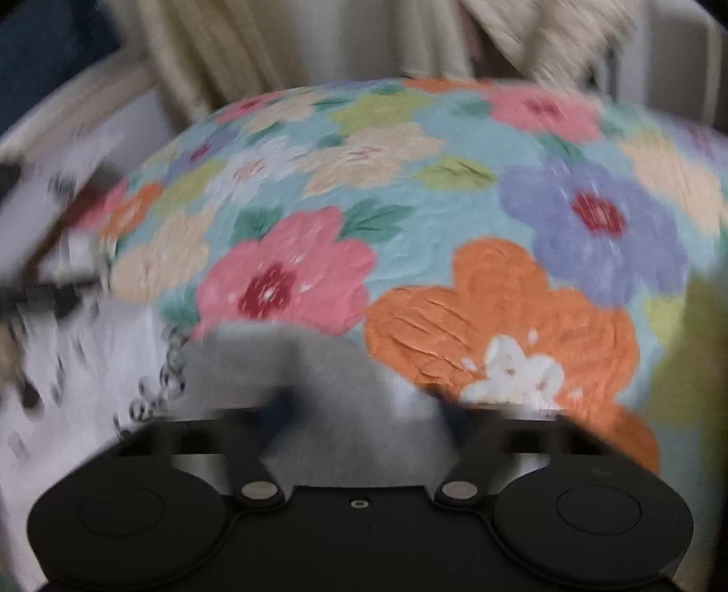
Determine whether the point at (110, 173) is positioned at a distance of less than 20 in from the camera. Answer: Nope.
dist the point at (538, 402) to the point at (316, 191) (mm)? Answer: 245 mm.
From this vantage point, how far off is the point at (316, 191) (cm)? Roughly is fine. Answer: 29 cm.
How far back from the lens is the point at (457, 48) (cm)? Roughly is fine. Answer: 53 cm.
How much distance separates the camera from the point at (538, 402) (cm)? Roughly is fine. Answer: 14 cm.
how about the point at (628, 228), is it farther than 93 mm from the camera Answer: Yep.
